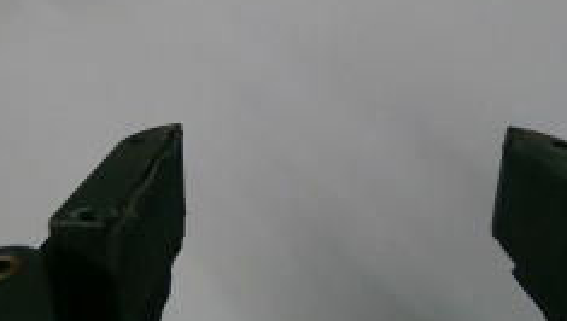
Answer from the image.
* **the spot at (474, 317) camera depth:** 15.9 centimeters.
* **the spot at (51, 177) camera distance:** 21.2 centimeters.
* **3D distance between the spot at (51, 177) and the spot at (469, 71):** 17.0 centimeters.
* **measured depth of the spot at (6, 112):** 23.3 centimeters.
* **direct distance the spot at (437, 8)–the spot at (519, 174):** 14.5 centimeters.
